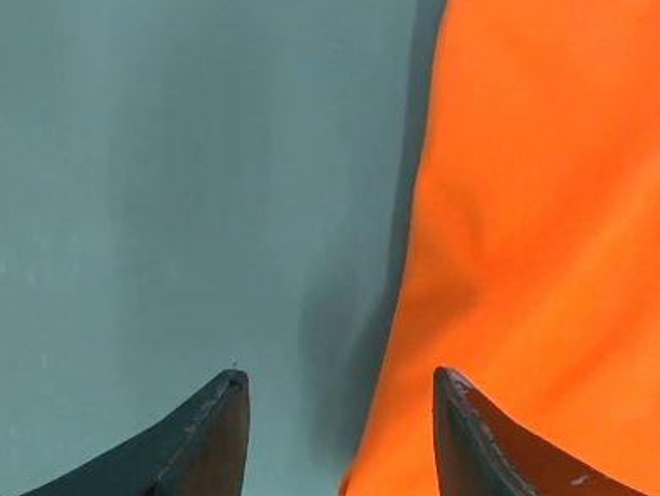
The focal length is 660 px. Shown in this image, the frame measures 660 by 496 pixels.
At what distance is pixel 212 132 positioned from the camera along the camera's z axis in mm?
180

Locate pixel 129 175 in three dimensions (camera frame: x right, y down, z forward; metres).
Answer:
(-0.054, -0.019, 0.179)

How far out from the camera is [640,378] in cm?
18.5

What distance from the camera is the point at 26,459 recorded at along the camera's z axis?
0.184 meters

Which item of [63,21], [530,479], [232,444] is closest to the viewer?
[530,479]

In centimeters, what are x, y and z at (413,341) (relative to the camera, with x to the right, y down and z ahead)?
(2.3, 2.6, 17.9)

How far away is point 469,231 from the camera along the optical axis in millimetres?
176

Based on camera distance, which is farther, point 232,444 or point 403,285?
point 403,285

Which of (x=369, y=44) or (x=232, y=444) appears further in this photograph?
(x=369, y=44)

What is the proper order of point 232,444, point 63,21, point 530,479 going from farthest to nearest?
point 63,21
point 232,444
point 530,479

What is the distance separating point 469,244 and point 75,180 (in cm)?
10.6

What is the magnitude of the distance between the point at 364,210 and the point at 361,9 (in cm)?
5.3

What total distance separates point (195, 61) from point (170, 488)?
12.5cm

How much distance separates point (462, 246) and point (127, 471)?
114 mm

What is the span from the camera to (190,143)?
0.589 ft

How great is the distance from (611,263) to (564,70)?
0.173ft

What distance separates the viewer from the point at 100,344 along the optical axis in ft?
0.600

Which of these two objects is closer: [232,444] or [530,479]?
[530,479]

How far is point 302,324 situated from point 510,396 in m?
0.061

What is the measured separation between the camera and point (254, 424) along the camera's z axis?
18.8 cm

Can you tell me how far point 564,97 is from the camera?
17.5 centimetres

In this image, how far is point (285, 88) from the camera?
18.0 cm

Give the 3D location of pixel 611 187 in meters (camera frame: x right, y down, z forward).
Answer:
(0.075, -0.016, 0.177)
